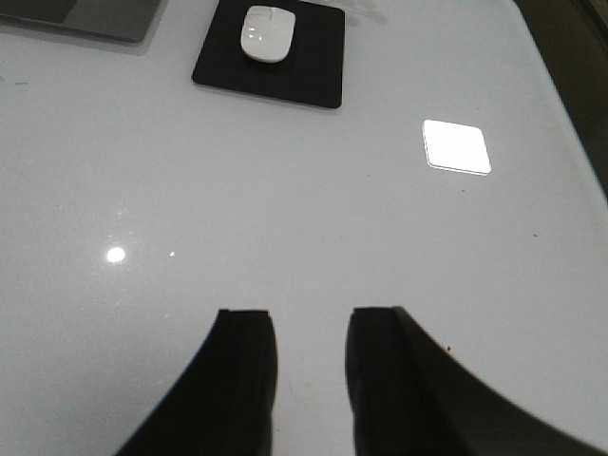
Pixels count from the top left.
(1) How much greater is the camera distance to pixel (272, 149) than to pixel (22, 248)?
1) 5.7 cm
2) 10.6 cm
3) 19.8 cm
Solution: 2
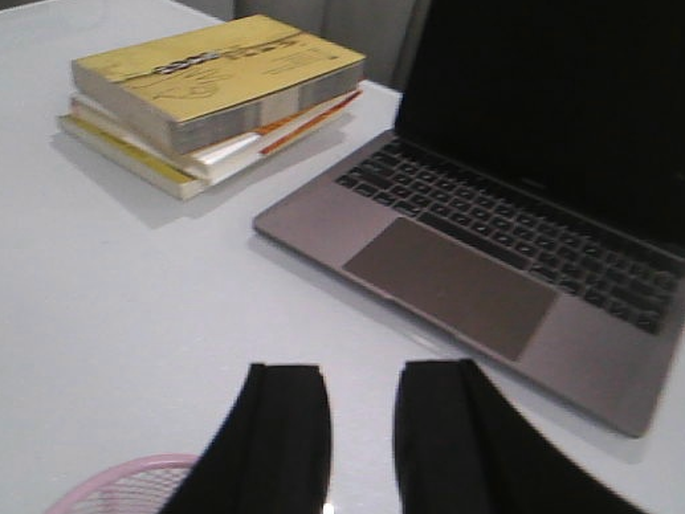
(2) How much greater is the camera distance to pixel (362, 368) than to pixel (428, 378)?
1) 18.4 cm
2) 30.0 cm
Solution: 2
